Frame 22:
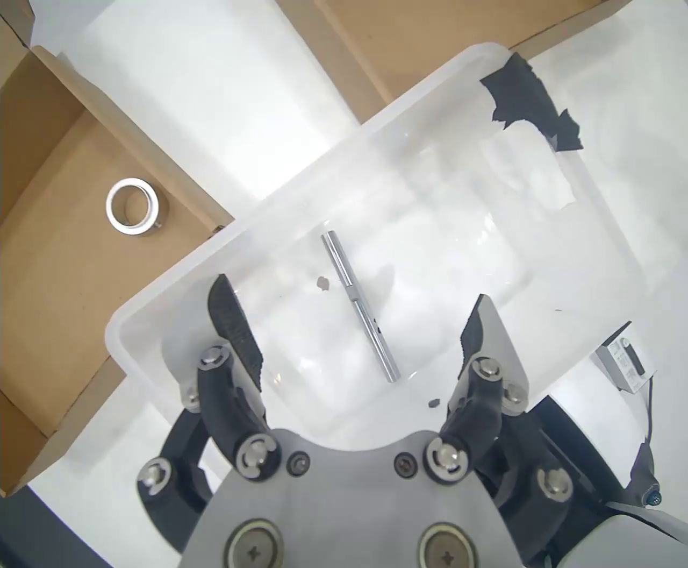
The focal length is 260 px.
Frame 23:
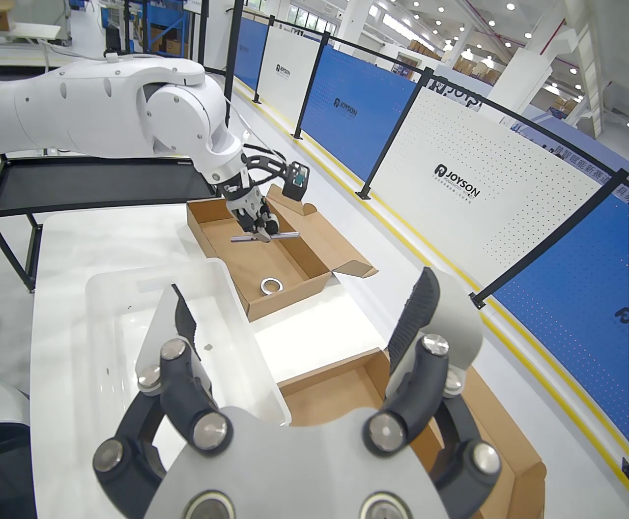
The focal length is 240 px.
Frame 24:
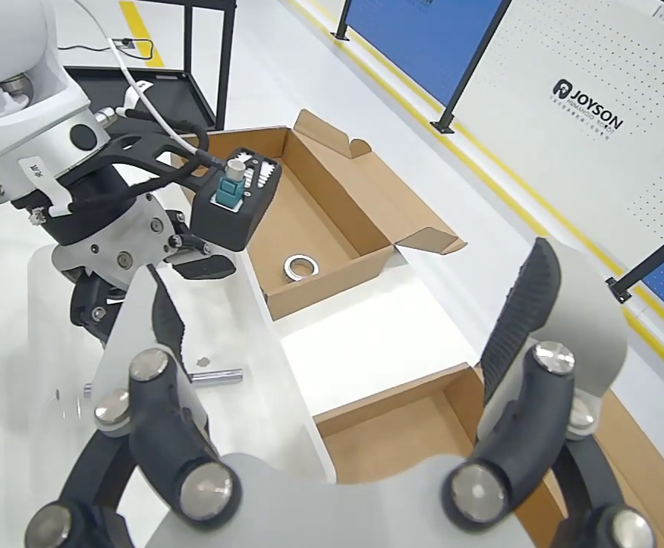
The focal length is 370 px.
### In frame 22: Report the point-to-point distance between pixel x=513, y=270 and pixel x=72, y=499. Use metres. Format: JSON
{"answer_m": 0.548}

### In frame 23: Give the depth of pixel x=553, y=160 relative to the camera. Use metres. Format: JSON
{"answer_m": 1.228}

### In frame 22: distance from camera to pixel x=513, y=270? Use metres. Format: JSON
{"answer_m": 0.251}

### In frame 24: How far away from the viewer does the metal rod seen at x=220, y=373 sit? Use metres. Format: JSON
{"answer_m": 0.418}

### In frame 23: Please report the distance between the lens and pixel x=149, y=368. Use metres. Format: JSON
{"answer_m": 0.079}

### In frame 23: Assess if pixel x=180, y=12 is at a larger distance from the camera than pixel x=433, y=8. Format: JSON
{"answer": false}

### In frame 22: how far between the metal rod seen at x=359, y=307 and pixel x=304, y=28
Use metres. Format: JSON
{"answer_m": 0.249}

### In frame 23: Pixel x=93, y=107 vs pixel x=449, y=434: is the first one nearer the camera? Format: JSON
{"answer": false}

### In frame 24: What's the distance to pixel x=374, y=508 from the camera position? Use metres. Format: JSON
{"answer_m": 0.061}

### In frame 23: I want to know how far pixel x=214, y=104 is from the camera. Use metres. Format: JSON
{"answer_m": 0.304}

